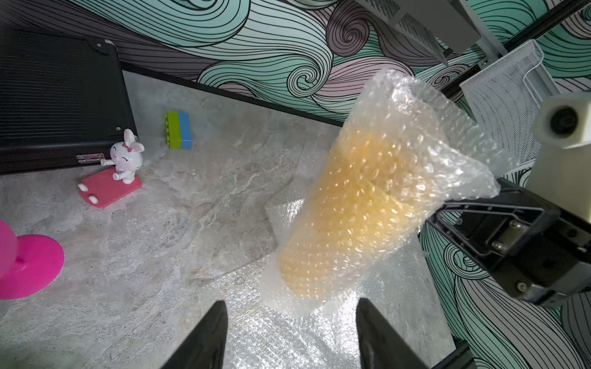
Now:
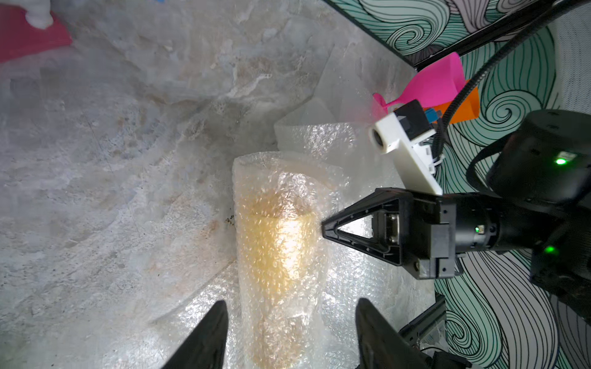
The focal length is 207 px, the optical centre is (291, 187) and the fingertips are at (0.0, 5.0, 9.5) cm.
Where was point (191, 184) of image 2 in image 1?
[209, 258]
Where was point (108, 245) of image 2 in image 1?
[156, 307]
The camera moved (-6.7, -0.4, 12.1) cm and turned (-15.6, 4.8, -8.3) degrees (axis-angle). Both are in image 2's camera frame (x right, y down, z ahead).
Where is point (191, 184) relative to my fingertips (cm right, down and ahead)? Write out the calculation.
In image 1: (209, 258)
Lens distortion: small
Corrected for the turn = (209, 258) rotated by (15.6, -4.8, 8.3) degrees = (187, 187)
Parallax in x = 187 - 191 = -4 px, too small to triangulate
Depth by eye ≈ 25.9 cm
Right of the camera = (x - centre x) · depth / focal length = (191 - 291) · 25.9 / 207 = -12.5 cm
Down from the camera = (y - centre y) · depth / focal length = (184 - 187) · 25.9 / 207 = -0.4 cm
From the fingertips = (right, down, depth) - fingertips = (-12.5, -0.4, 25.9) - (0.0, 5.0, 9.5) = (-12.5, -5.4, 16.4) cm
Between the fingers? no
